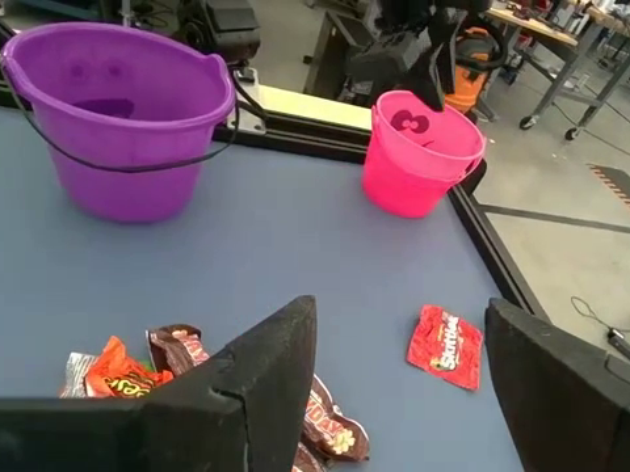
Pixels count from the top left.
Where's the dark brown candy near (332, 433) relative to the claw, left or right? Reply in plain English.
In this image, the dark brown candy near (332, 433) sits on the gripper's left.

How far apart are the jaw tips and the red candy wrapper near (444, 352)? Reply in plain English.
Straight-line range from the fingertips to the red candy wrapper near (444, 352): 33.0 cm.

Would the hand remain short of the dark brown candy near (332, 433) following a 10 cm forward move along its axis? Write 1 for yes and 0 for no.
1

